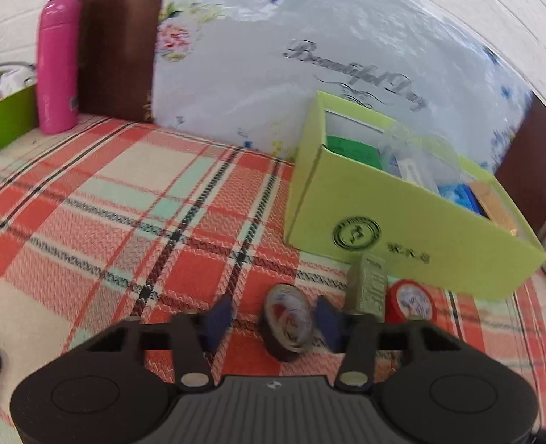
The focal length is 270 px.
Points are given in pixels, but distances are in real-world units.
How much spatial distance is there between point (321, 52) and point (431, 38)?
0.433ft

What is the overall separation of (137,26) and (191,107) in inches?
5.53

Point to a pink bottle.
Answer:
[56,63]

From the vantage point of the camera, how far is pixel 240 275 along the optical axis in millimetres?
179

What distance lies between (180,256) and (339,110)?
227mm

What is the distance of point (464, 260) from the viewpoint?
7.48 inches

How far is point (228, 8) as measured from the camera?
8.82 inches

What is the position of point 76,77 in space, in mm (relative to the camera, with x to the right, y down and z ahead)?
(-268, -204, 256)

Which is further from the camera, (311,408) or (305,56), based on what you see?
(305,56)

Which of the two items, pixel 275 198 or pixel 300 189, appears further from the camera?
pixel 275 198

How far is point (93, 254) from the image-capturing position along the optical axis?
157 mm

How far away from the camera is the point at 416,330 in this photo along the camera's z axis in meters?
0.080

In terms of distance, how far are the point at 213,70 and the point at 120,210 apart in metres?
0.194

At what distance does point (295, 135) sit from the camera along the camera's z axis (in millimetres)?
318

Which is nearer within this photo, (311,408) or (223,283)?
(311,408)

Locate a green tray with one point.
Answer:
(9, 121)

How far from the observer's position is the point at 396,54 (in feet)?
0.765

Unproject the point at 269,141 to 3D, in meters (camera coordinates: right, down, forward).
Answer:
(-0.005, -0.101, 0.328)

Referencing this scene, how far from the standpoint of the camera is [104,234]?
17.1cm

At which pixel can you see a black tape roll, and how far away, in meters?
(286, 327), 0.144 meters
